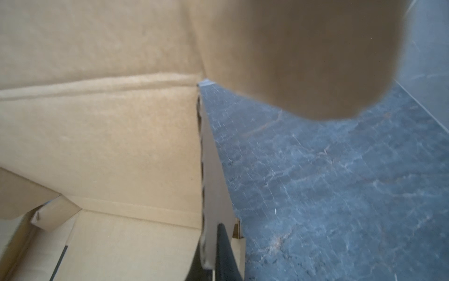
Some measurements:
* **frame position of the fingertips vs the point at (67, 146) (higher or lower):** Lower.
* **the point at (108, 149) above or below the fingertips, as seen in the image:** Above.
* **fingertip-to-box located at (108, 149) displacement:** Left: 6 cm, then up: 4 cm, then forward: 2 cm.
